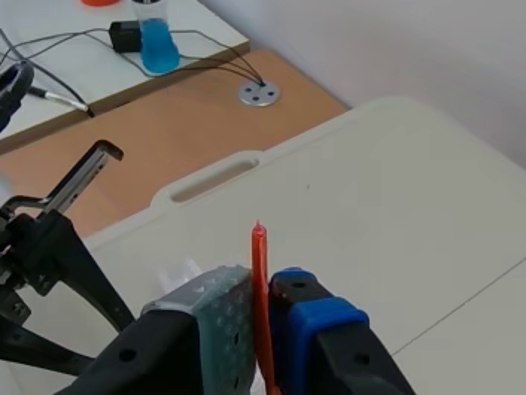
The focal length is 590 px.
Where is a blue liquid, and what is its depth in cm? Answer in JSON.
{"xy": [158, 51], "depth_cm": 107.5}
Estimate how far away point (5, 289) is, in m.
0.26
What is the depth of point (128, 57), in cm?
111.0
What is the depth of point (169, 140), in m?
0.99
